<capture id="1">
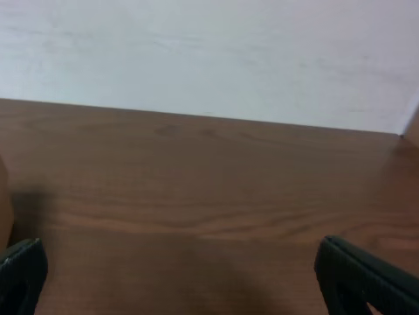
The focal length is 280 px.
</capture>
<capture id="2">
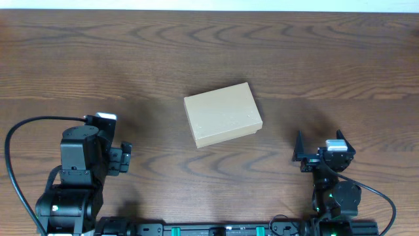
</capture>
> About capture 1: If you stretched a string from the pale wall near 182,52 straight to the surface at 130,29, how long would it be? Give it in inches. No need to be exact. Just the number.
4
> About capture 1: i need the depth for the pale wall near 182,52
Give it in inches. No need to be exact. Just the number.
22
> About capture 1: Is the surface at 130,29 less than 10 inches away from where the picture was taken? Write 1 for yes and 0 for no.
0
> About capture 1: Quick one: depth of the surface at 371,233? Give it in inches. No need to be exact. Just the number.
15
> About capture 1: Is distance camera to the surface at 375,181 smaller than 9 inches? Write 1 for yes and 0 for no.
0
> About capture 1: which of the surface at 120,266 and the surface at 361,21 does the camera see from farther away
surface at 361,21
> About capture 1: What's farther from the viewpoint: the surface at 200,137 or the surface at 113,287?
surface at 200,137
